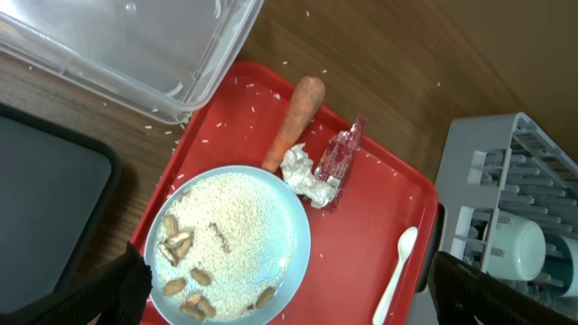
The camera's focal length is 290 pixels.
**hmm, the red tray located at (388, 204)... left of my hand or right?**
Right

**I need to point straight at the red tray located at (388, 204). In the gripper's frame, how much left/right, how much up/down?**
15.2 cm to the right and 18.2 cm down

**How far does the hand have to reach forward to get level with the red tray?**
30.5 cm

